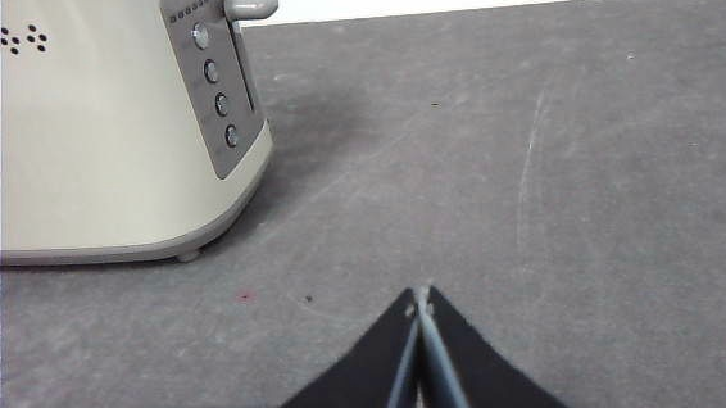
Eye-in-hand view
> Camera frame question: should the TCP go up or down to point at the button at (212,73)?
Judging by the wrist camera, the tool tip reaches alignment with the button at (212,73) by moving up.
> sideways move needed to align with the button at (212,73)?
To line the gripper up with the button at (212,73), it needs to move 0.121 meters to the left.
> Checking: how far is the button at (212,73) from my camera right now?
The button at (212,73) has a depth from the camera of 0.336 meters.
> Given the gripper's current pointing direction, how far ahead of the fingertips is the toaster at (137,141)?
Along where the gripper points, the separation between its tips and the toaster at (137,141) is 0.189 meters.
